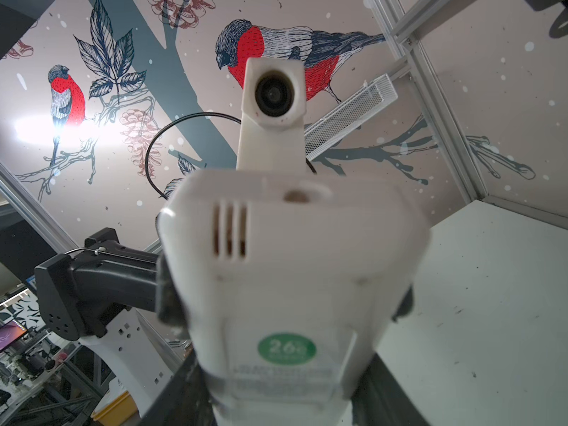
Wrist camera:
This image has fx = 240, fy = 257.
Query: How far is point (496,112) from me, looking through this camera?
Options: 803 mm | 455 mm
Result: 455 mm
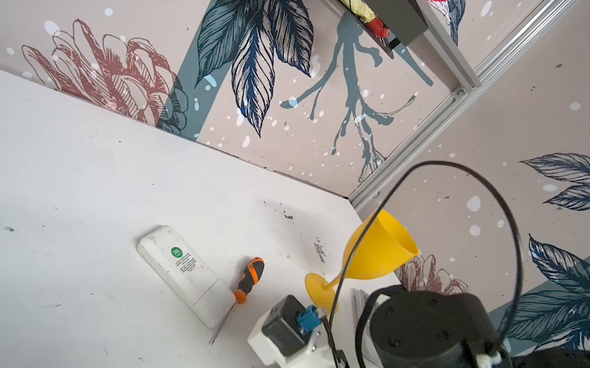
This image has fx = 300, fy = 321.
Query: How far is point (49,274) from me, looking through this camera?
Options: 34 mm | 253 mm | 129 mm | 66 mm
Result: 253 mm
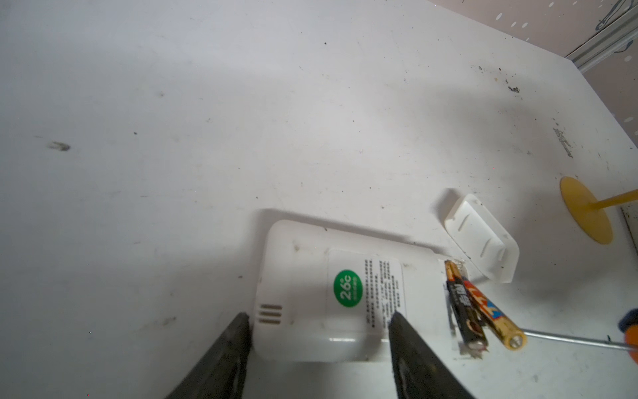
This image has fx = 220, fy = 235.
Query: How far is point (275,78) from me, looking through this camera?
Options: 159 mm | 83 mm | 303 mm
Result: 159 mm
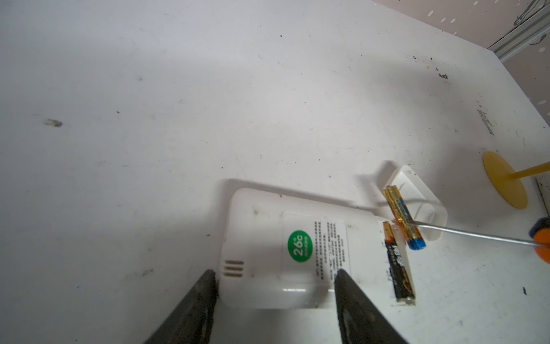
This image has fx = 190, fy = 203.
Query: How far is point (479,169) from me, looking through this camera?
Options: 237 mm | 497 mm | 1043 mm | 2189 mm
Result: 237 mm
